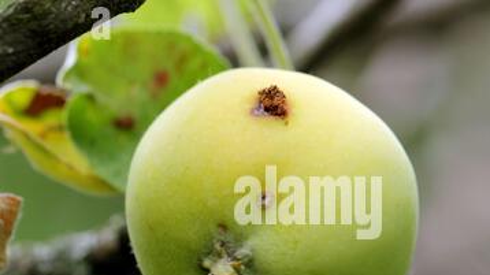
> Which has the lower depth value, the unripe apple at 270,186 or the leaf at 129,90? Reply in plain English.
Comparing how far the unripe apple at 270,186 and the leaf at 129,90 are from the camera, the nearer is the unripe apple.
> Tell me which of the surface at 29,90 and the surface at 85,4 sits nearer to the lens. Reply in plain English.
Out of the surface at 29,90 and the surface at 85,4, closest to the camera is the surface at 85,4.
> Tell me the distance from the camera to the surface at 159,248. No need to be exact. Reply in plain English.
From the viewpoint of this photo, the surface at 159,248 is 11 inches away.
> How far apart are the unripe apple at 270,186 and the surface at 29,90 in real space, point to point? No need to be exact. Reply in plain English.
The straight-line distance between the unripe apple at 270,186 and the surface at 29,90 is 4 inches.
